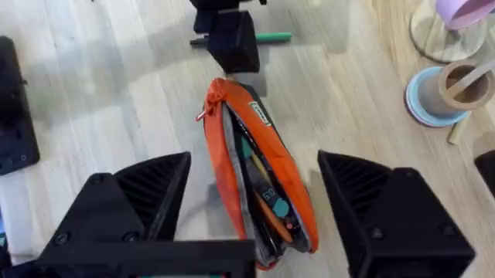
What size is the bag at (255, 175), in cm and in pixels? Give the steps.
Real span ≈ 21.3 cm
Edges: (215, 79), (285, 246)
Apparent span = √((285 - 215)² + (246 - 79)²) = 181 px
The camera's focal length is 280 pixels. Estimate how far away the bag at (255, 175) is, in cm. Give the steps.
Depth = focal length · real span / apparent span = 280 · 21.3 / 181 = 33.0 cm
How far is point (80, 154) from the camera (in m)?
0.40
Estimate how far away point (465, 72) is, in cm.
32.8
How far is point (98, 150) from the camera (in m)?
0.40
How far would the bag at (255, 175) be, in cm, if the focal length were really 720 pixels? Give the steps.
Depth = focal length · real span / apparent span = 720 · 21.3 / 181 = 84.7 cm
